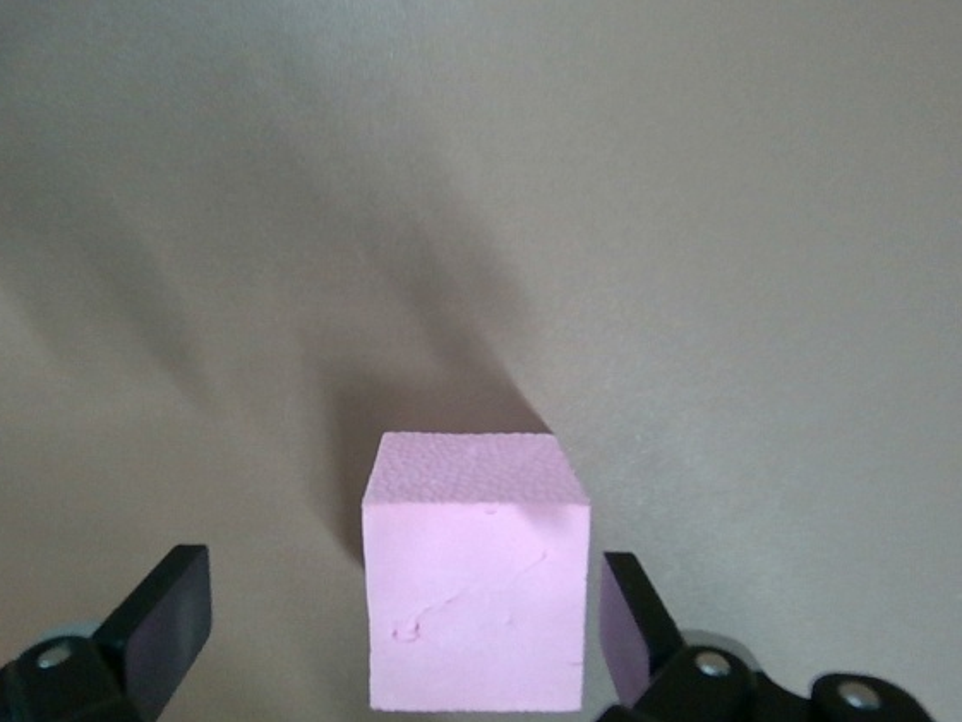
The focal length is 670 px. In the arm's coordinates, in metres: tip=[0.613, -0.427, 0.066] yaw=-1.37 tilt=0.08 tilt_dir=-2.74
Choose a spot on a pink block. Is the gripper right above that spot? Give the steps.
Pink block: pixel (474, 517)
Spot straight below the gripper: (407, 563)
Offset right in the image ≈ 0.018 m
Offset up in the image ≈ 0.013 m
Image right, in the arm's axes = (cos(yaw), sin(yaw)) = (cos(-1.37), sin(-1.37)) = (0.199, -0.980)
Image up, in the arm's axes = (-sin(yaw), cos(yaw)) = (0.980, 0.199)
Move = offset right × image right + offset up × image up = 0.018 × (0.199, -0.980) + 0.013 × (0.980, 0.199) = (0.016, -0.015) m
New position = tip + move = (0.613, -0.427) + (0.016, -0.015) = (0.629, -0.442) m
Length of the move = √(0.016² + (-0.015)²) = 0.022 m
Lined up (within 0.02 m)? 0.022 ≥ 0.02, so no
